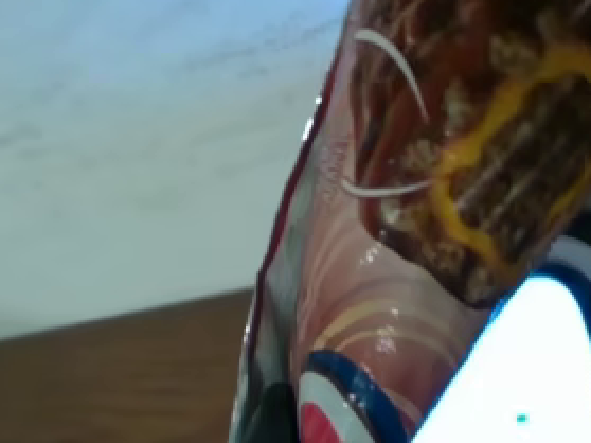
[request] From this vantage point, how far off is pixel (170, 3)? [metres] Digits only.
[reply] 0.204
[request] Tell me the depth offset from pixel (316, 43) to pixel (90, 357). [metres] Digits only.
[reply] 0.179
[request] Give the 3D distance separating pixel (170, 3) and pixel (460, 439). [metres] Digits only.
[reply] 0.154
